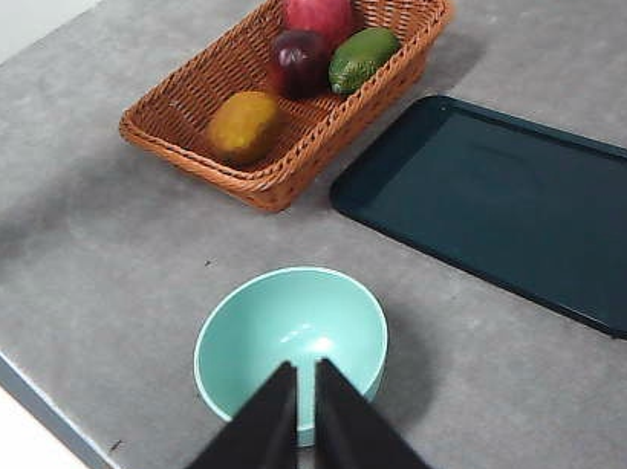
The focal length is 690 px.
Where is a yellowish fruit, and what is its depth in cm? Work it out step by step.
Position in the image: (242, 127)
Edges: (207, 129), (279, 129)
Size in the image = 279 - 207 = 72 px
Physical size ≈ 6.1 cm
Depth = focal length * physical size / size in the image = 690 * 6.1 / 72 = 58.5 cm
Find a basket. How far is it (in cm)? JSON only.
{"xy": [185, 127], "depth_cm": 65.4}
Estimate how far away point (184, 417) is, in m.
0.46
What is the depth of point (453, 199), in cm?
54.5
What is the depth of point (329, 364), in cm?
12.3
